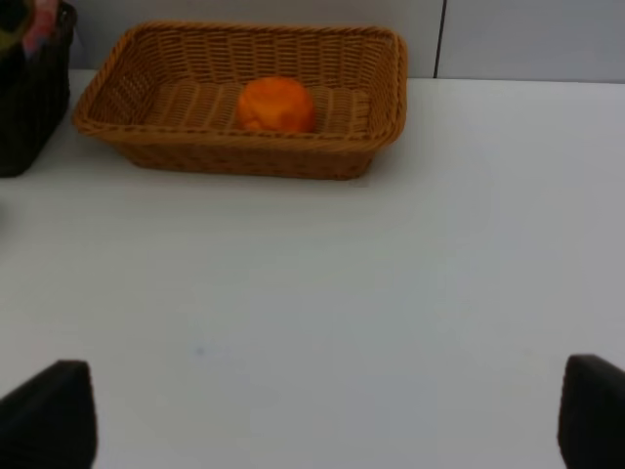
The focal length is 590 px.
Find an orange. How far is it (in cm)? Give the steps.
Location: (274, 103)
Opposite edges: (239, 102), (314, 105)
Size in the image = sqrt((314 - 239)**2 + (105 - 102)**2) = 75 px
Real size ~ 7.0 cm
Distance = focal length * real size / size in the image = 590 * 7.0 / 75 = 55.1 cm
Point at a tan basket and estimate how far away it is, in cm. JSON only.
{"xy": [159, 102], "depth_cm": 63.6}
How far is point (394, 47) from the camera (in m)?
0.59
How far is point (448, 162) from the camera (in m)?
0.58
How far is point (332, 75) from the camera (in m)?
0.64
